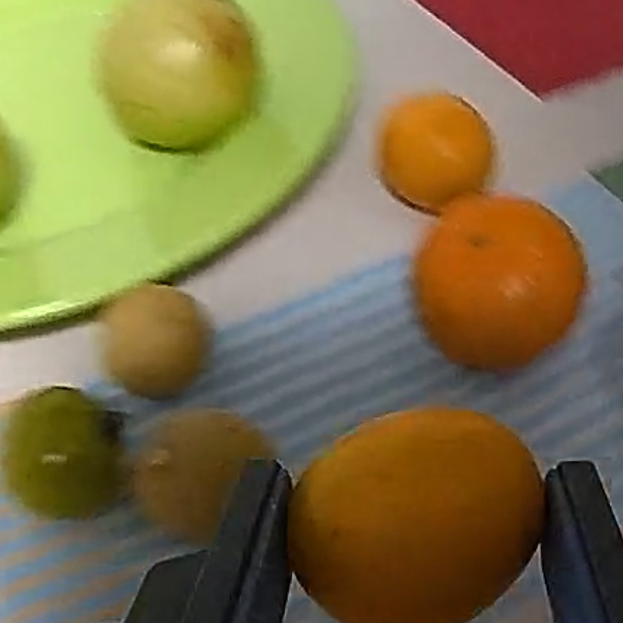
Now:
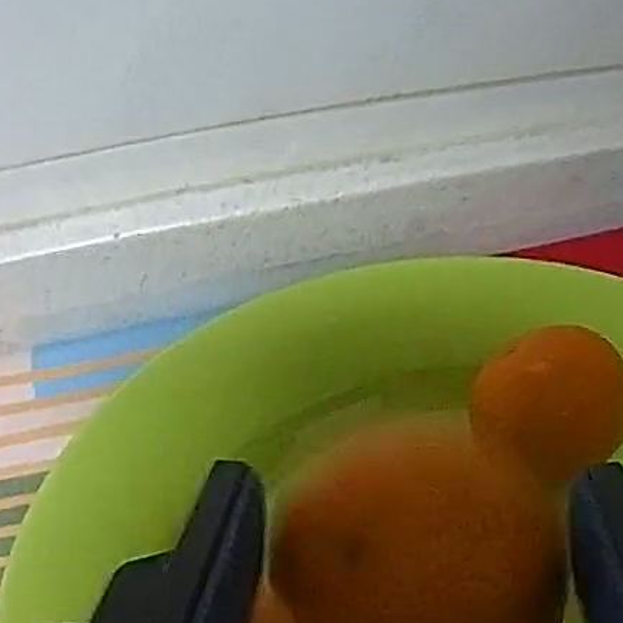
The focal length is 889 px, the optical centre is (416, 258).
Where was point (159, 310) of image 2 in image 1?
out of view
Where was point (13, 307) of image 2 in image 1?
out of view
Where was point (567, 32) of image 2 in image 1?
out of view
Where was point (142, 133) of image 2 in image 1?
out of view
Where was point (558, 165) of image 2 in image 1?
out of view
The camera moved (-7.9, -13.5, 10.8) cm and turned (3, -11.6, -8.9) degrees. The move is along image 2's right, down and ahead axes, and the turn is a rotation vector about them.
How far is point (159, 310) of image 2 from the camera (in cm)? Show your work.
In image 1: out of view, so can't triangulate
Depth by eye ≈ 25.0 cm
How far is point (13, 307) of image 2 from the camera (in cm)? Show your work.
In image 1: out of view, so can't triangulate
Depth by eye ≈ 23.4 cm
